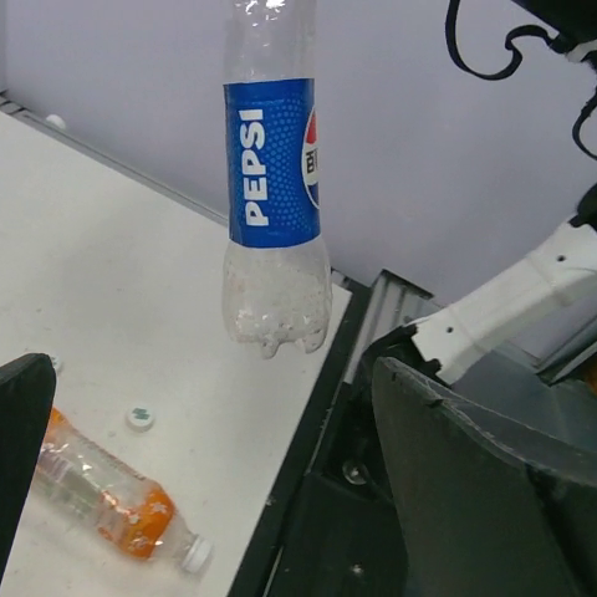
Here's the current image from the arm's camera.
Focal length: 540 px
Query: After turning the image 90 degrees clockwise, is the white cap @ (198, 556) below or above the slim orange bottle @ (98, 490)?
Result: below
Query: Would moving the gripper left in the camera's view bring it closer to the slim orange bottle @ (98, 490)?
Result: yes
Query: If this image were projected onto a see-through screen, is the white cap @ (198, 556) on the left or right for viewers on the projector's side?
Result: left
